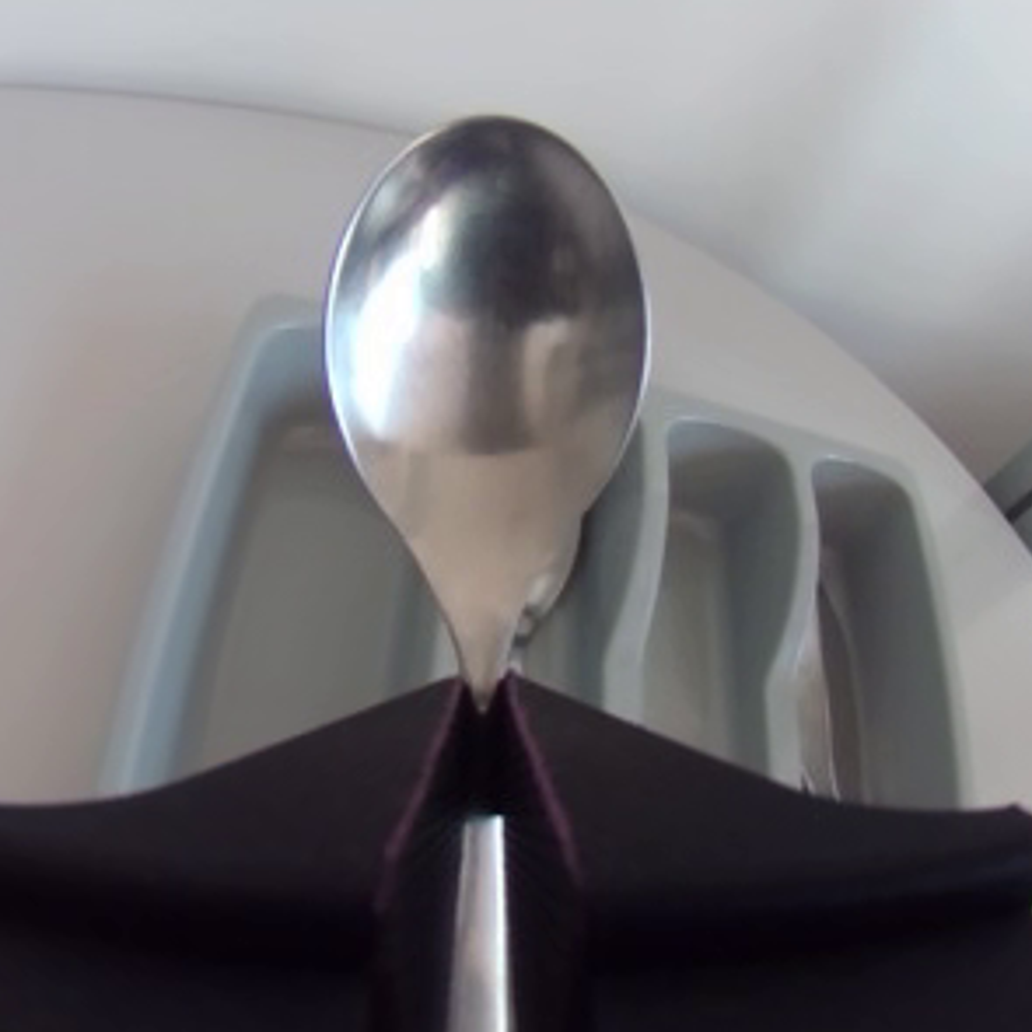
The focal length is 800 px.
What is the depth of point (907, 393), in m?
0.674
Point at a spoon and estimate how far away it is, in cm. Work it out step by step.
Position in the image: (491, 302)
Edge pixels: (337, 414), (634, 414)
Size in the image = 634 - 337 = 297 px
Physical size: about 3.7 cm
Distance = focal length * physical size / size in the image = 800 * 3.7 / 297 = 10.0 cm
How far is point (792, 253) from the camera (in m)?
0.558
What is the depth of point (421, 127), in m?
0.485
